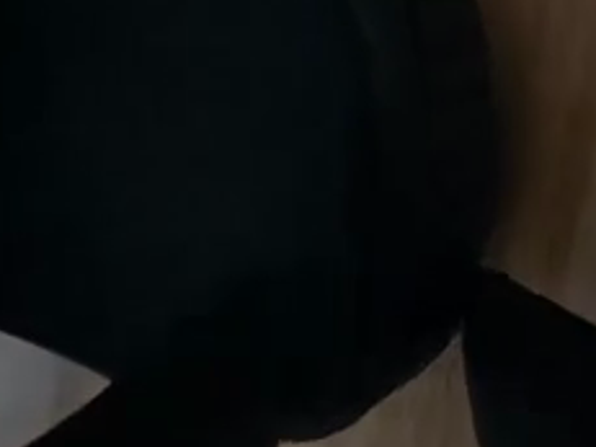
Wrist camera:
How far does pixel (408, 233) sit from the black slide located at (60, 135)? 6.0 cm
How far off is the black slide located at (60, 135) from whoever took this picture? 13.0 cm
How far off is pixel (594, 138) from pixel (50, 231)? 8.5 cm
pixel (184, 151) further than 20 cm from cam No
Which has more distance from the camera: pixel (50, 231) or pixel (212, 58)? Pixel (50, 231)
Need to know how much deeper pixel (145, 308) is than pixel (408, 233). 2.7 cm
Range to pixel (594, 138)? 10.8 cm
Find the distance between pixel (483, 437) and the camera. 9.8 cm
